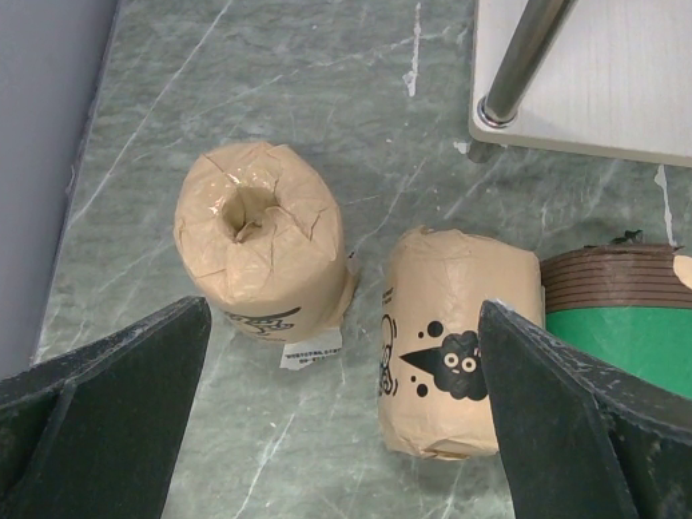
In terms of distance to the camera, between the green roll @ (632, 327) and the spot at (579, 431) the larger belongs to the green roll @ (632, 327).
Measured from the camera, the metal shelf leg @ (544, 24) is 28.7 centimetres away.
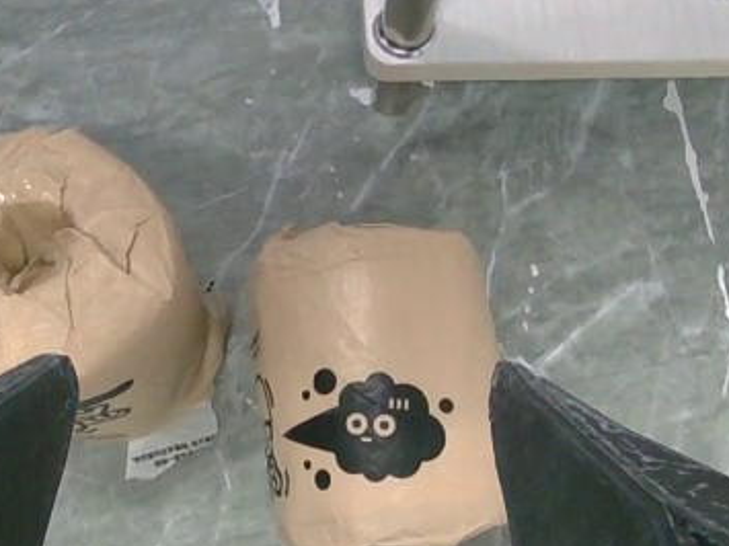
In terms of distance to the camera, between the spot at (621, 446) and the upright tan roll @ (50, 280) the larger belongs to the upright tan roll @ (50, 280).
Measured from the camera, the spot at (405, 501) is 29.0 centimetres away.
